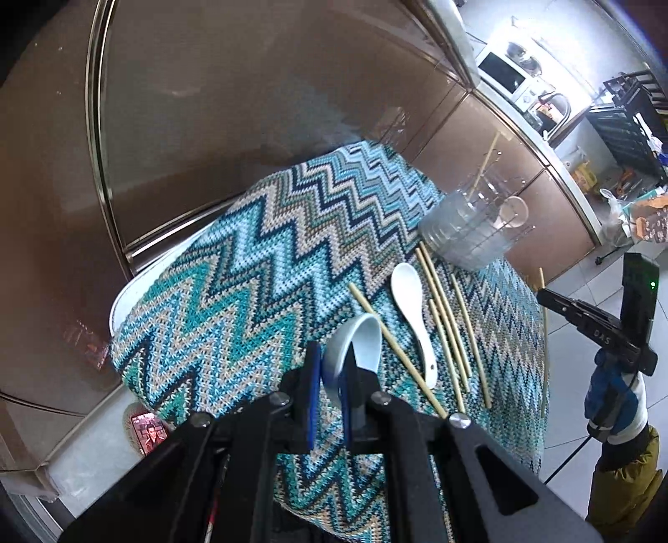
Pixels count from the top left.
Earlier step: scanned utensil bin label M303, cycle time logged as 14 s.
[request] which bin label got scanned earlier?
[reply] The scanned bin label was M303.
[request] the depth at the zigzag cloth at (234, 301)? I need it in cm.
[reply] 18.2cm
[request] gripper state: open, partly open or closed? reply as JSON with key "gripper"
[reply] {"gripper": "partly open"}
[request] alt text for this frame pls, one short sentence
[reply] A black gripper at a table with a zigzag cloth, chopsticks and spoons.
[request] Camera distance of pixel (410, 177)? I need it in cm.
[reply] 45.5cm
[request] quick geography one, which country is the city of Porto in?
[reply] Portugal
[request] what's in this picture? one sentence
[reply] A wrist-camera view of a kitchen shows a black gripper over a table with a blue and grey zigzag cloth, with a ladle, a white spoon, wooden chopsticks and a clear container, and a gloved hand holding another device at the right.
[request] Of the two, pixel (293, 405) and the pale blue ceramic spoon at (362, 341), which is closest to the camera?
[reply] pixel (293, 405)
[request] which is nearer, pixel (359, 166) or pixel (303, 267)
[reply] pixel (303, 267)
